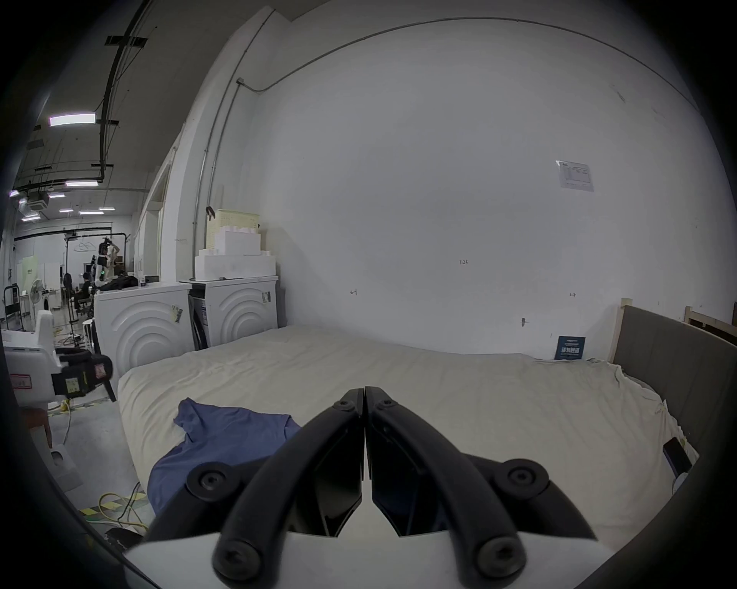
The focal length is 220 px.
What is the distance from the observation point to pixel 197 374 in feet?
2.141

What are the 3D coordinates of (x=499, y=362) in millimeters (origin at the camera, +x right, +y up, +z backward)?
(604, -309, -862)

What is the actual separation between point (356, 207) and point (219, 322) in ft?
3.561

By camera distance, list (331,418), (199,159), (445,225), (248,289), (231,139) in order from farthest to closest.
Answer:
(231,139)
(199,159)
(248,289)
(445,225)
(331,418)

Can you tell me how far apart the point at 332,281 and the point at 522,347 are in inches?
47.18

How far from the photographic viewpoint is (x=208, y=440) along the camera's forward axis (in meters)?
0.363

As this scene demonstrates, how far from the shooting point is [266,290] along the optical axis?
55.72 inches

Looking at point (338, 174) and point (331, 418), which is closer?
point (331, 418)

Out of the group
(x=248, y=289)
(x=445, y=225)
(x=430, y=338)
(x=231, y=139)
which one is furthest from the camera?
(x=231, y=139)

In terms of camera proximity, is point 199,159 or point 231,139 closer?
point 199,159

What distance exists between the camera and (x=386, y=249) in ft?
4.014

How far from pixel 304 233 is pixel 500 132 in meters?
1.427

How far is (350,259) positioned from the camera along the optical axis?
133.5cm

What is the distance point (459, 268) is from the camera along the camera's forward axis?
1.054m

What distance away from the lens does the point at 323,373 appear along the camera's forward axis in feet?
2.609

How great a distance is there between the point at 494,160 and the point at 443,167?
0.291 metres

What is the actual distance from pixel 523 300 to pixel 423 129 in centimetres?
111.3

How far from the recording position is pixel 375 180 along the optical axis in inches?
47.43

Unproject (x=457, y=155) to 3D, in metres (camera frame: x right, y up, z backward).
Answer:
(0.486, 0.768, -0.972)

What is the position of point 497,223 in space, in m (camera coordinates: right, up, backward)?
(0.647, 0.362, -0.937)

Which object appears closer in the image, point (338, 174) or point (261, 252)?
point (338, 174)

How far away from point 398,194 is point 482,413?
3.702ft

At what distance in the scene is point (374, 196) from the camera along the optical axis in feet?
4.001
